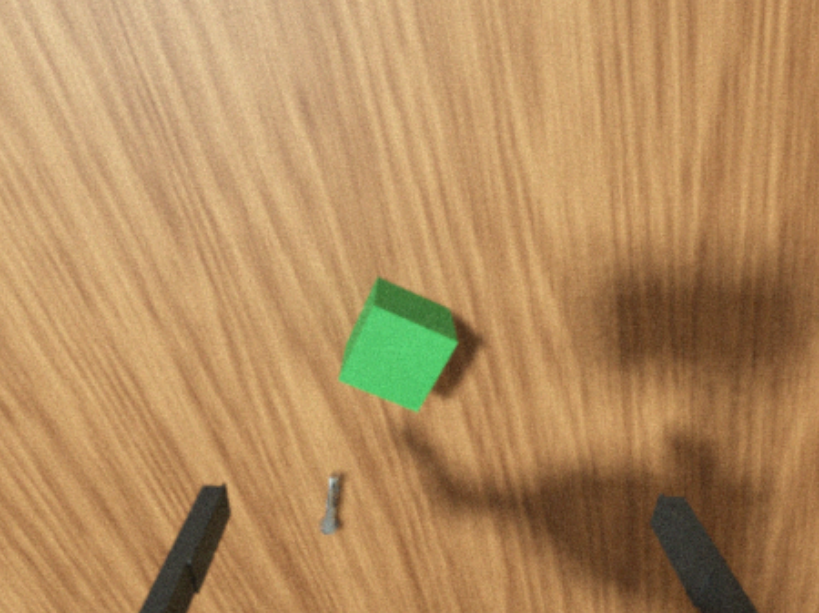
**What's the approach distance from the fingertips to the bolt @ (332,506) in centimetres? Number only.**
8.8

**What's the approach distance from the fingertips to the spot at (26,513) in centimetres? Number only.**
9.2

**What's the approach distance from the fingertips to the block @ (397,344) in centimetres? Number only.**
6.6

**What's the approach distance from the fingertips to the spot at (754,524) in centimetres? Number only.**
9.7

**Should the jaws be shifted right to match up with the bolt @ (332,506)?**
no

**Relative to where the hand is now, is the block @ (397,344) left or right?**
left

